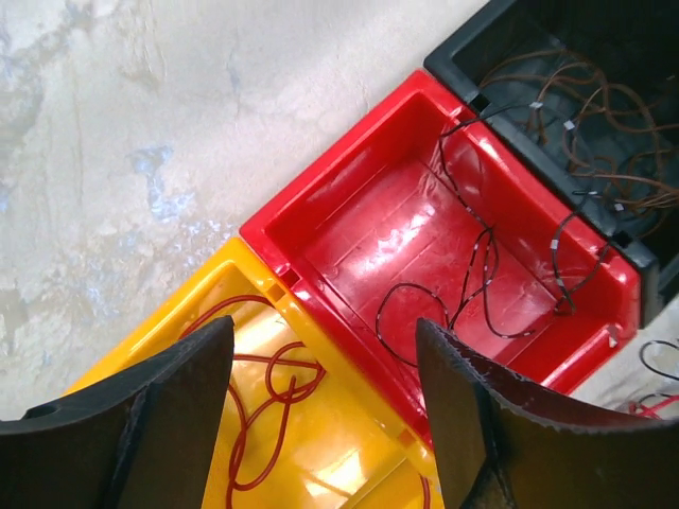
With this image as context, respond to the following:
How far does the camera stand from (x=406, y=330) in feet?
0.854

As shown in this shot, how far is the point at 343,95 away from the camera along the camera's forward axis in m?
0.282

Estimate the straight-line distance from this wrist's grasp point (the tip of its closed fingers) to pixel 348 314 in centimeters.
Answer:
11.0

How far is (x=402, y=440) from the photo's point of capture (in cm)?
18.3

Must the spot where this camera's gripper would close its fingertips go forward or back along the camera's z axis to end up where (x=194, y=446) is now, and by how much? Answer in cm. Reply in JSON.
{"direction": "back", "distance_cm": 4.2}

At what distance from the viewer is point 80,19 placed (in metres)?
0.303

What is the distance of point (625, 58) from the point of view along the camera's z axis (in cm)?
24.1

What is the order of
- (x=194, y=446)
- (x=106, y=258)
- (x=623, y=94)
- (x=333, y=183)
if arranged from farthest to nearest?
(x=106, y=258) → (x=623, y=94) → (x=333, y=183) → (x=194, y=446)

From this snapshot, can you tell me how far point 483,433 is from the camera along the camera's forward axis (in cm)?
7.8

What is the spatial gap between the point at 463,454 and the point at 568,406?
0.030m

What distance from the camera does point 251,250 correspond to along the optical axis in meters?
0.197

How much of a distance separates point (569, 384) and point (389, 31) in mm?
249

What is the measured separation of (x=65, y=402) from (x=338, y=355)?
0.123m

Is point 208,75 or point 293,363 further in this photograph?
point 208,75

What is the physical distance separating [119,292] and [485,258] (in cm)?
24.5

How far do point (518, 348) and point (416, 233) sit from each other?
3.72 inches

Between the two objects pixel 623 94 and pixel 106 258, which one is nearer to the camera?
pixel 623 94

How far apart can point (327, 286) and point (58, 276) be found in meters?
0.190

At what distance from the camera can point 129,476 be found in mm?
74

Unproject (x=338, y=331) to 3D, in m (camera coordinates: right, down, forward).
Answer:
(-0.003, 0.034, 0.191)

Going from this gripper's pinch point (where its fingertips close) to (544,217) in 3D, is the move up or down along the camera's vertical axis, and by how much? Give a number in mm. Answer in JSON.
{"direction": "up", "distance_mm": 43}

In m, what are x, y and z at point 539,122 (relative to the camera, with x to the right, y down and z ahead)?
(0.125, -0.088, 0.266)

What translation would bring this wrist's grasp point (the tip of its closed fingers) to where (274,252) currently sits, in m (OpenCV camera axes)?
(-0.026, -0.027, 0.047)

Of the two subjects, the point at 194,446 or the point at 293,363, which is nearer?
the point at 194,446

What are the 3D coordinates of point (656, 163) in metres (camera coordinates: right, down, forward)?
(0.194, -0.059, 0.256)

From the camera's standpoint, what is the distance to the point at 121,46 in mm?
299

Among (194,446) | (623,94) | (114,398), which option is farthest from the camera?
(623,94)
